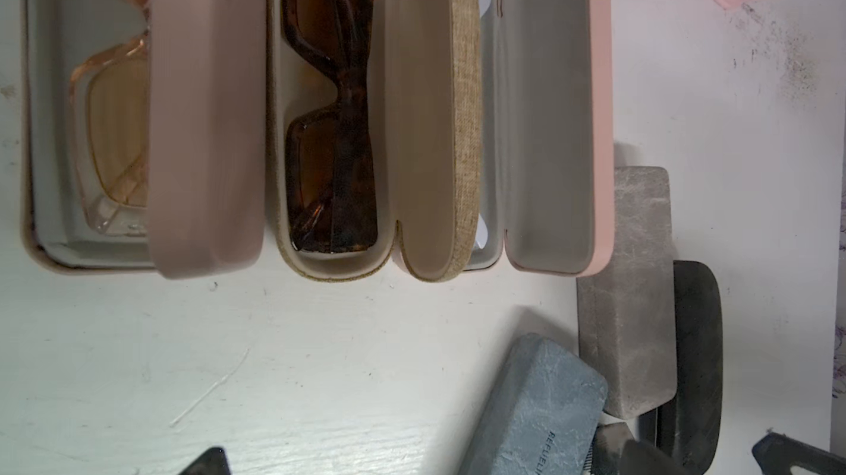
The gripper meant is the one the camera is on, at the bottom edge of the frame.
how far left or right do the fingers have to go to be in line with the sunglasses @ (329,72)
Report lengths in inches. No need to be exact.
left by 2
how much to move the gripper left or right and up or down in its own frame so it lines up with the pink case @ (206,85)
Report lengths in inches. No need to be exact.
left by 3 / up by 3
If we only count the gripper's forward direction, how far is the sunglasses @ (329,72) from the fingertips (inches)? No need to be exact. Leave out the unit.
5
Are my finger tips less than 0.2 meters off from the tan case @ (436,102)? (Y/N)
Y
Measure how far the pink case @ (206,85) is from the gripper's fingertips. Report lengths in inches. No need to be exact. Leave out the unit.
4
